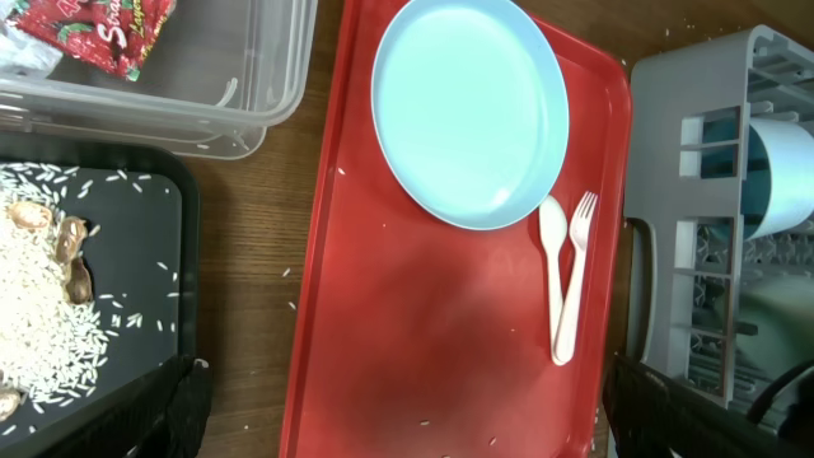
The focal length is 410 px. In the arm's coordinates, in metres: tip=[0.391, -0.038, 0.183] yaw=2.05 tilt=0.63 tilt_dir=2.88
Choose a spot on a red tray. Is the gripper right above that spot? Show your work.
Red tray: at (422, 345)
Going straight down, the gripper lands at: (274, 278)
Error right in the picture ≈ 0.111 m
Error up in the picture ≈ -0.057 m
Picture right, in the arm's axes = (cos(yaw), sin(yaw)) = (cos(2.05), sin(2.05)) = (-0.461, 0.887)
Picture up, in the arm's axes = (-sin(yaw), cos(yaw)) = (-0.887, -0.461)
Move = error right * picture right + error up * picture up = 0.111 * (-0.461, 0.887) + (-0.057) * (-0.887, -0.461) = (-0.001, 0.125) m
Target = tip + move = (0.391, -0.038) + (-0.001, 0.125) = (0.390, 0.087) m
Length of the move = sqrt((-0.001)^2 + 0.125^2) = 0.125 m
Lined up (within 0.02 m)? 0.125 >= 0.02, so no
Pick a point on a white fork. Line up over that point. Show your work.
White fork: at (583, 214)
Going straight down, the gripper lands at: (274, 278)
Error right in the picture ≈ 0.279 m
Error up in the picture ≈ 0.049 m
Picture right, in the arm's axes = (cos(yaw), sin(yaw)) = (cos(2.05), sin(2.05)) = (-0.461, 0.887)
Picture up, in the arm's axes = (-sin(yaw), cos(yaw)) = (-0.887, -0.461)
Move = error right * picture right + error up * picture up = 0.279 * (-0.461, 0.887) + 0.049 * (-0.887, -0.461) = (-0.172, 0.225) m
Target = tip + move = (0.391, -0.038) + (-0.172, 0.225) = (0.219, 0.187) m
Length of the move = sqrt((-0.172)^2 + 0.225^2) = 0.283 m
Lined up before the move (within 0.02 m)? 0.283 >= 0.02, so no
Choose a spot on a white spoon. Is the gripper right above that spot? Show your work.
White spoon: at (552, 215)
Going straight down, the gripper lands at: (274, 278)
Error right in the picture ≈ 0.238 m
Error up in the picture ≈ 0.046 m
Picture right, in the arm's axes = (cos(yaw), sin(yaw)) = (cos(2.05), sin(2.05)) = (-0.461, 0.887)
Picture up, in the arm's axes = (-sin(yaw), cos(yaw)) = (-0.887, -0.461)
Move = error right * picture right + error up * picture up = 0.238 * (-0.461, 0.887) + 0.046 * (-0.887, -0.461) = (-0.151, 0.190) m
Target = tip + move = (0.391, -0.038) + (-0.151, 0.190) = (0.240, 0.152) m
Length of the move = sqrt((-0.151)^2 + 0.190^2) = 0.243 m
Lined up (within 0.02 m)? 0.243 >= 0.02, so no
